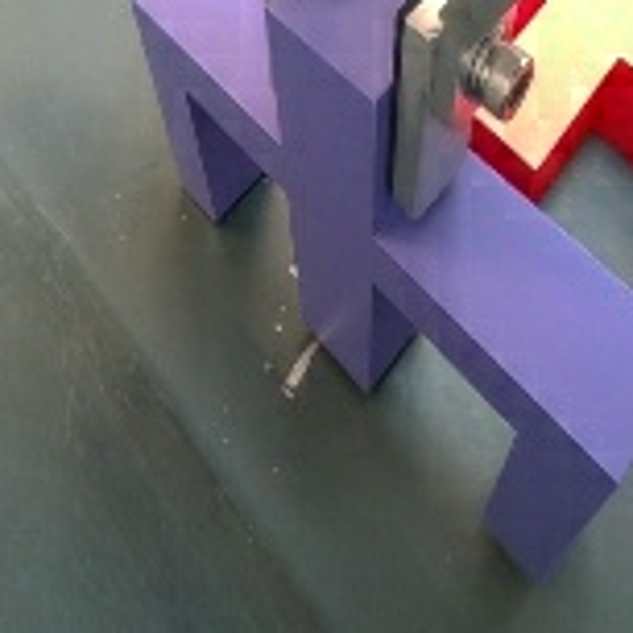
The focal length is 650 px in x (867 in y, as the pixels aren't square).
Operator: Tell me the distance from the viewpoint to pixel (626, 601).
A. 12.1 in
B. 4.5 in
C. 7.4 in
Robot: C
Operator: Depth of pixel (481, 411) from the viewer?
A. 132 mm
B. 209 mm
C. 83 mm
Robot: B
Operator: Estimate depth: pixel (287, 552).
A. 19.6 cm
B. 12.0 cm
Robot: A
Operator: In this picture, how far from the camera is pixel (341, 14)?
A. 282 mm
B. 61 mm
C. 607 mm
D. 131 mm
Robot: D
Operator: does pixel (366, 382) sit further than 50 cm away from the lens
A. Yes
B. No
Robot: B
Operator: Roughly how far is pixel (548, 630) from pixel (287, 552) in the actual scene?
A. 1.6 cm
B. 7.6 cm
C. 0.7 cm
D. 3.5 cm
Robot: B
